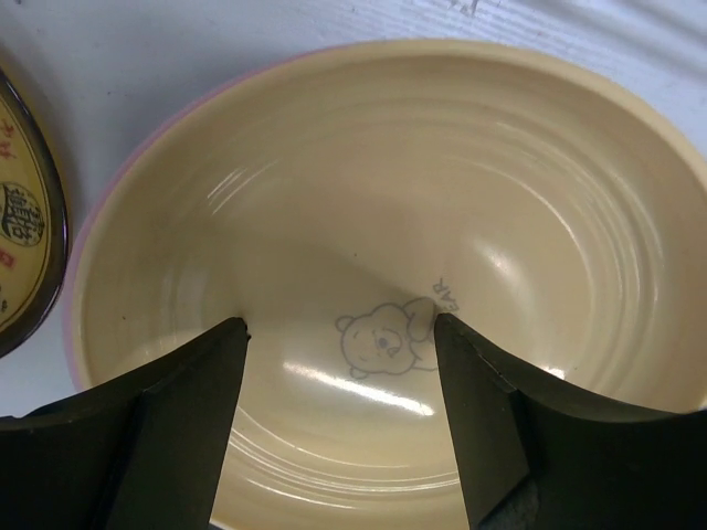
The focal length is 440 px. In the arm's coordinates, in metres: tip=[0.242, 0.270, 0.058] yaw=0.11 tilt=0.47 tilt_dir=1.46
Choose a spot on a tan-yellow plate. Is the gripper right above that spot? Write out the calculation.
Tan-yellow plate: pixel (351, 192)
Where the gripper would land: (338, 311)
Offset right in the image ≈ 0.006 m
Offset up in the image ≈ 0.043 m
Image right, in the arm's axes = (cos(yaw), sin(yaw)) = (cos(0.11), sin(0.11)) = (0.994, 0.110)
Image up, in the arm's axes = (-sin(yaw), cos(yaw)) = (-0.110, 0.994)
Move = offset right * image right + offset up * image up = 0.006 * (0.994, 0.110) + 0.043 * (-0.110, 0.994) = (0.001, 0.043) m
New position = tip + move = (0.242, 0.270) + (0.001, 0.043) = (0.243, 0.313) m
Length of the move = sqrt(0.001^2 + 0.043^2) = 0.043 m
Lined up (within 0.02 m)? 0.043 >= 0.02, so no
